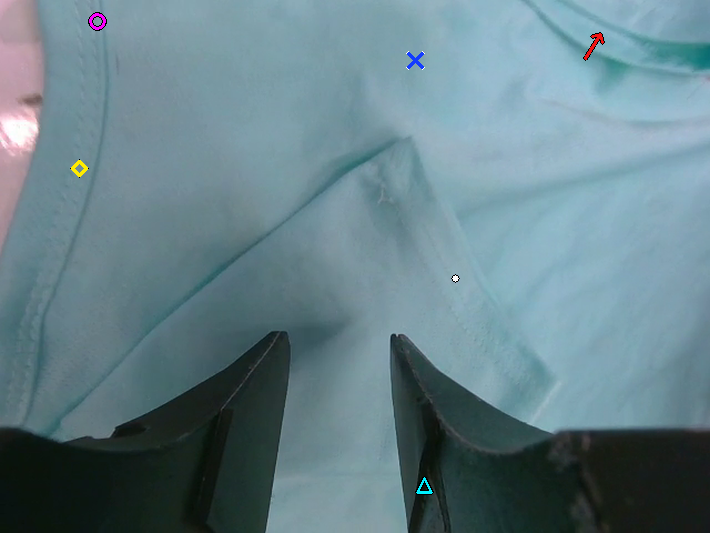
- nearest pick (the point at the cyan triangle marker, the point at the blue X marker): The point at the cyan triangle marker.
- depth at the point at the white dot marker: 19 centimeters.
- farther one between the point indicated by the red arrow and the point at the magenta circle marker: The point indicated by the red arrow.
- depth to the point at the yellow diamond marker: 12 centimeters.
